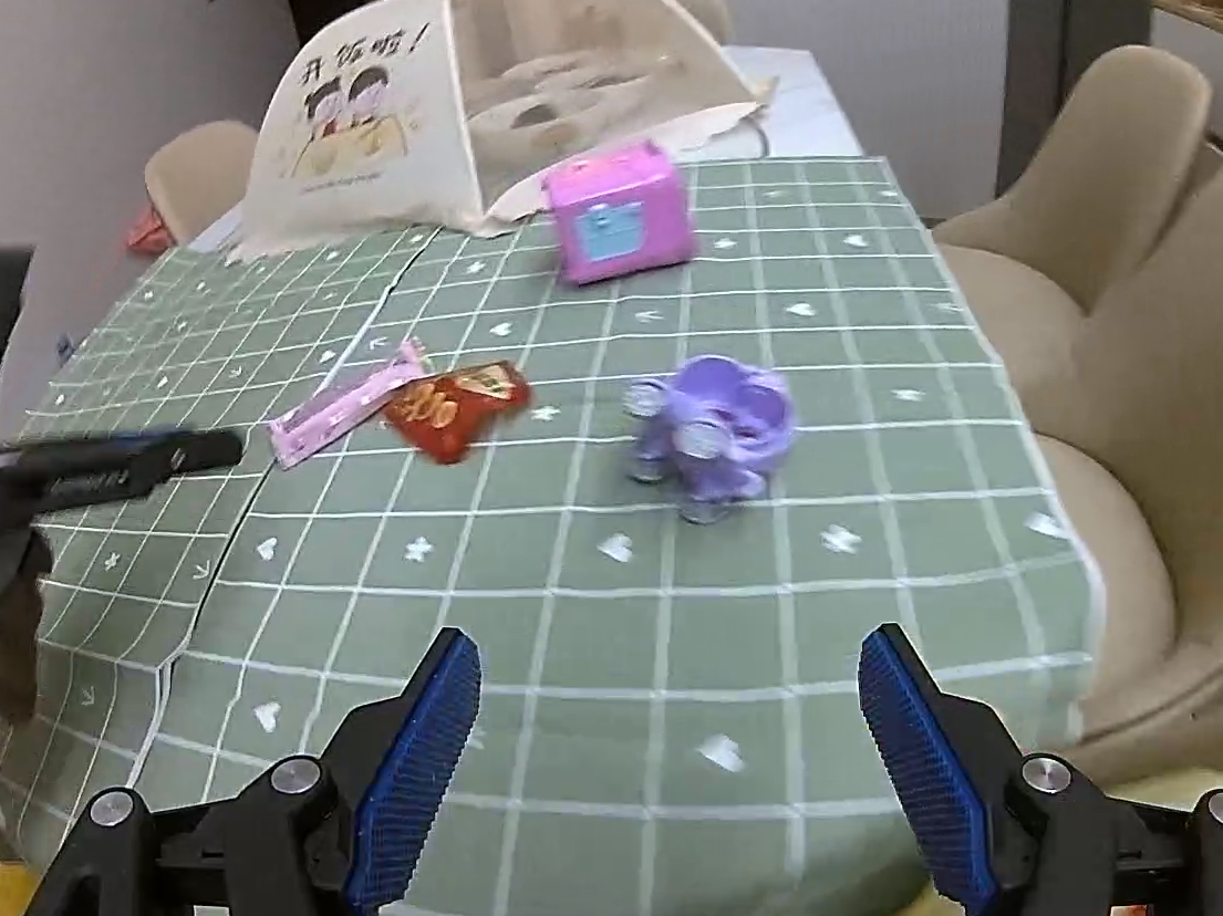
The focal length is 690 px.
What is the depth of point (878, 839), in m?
0.206
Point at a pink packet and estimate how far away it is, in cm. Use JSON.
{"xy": [332, 414], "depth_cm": 37.7}
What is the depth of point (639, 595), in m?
0.283
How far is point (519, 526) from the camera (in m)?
0.318
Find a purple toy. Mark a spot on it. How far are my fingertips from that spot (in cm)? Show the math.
Where the fingertips would meet: pixel (674, 656), depth ≈ 12.9 cm
Purple toy: pixel (719, 424), depth ≈ 28.3 cm
Ahead = object depth - fingertip depth = 28.3 - 12.9 = 15.4 cm
Right of the fingertips ≈ 2.0 cm
Down from the fingertips ≈ -5.5 cm
Straight-line distance = √(ahead² + right² + down²) = √(15.4² + 2.0² + (-5.5)²) = 16.5 cm
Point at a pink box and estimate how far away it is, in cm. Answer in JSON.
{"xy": [621, 214], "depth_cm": 43.1}
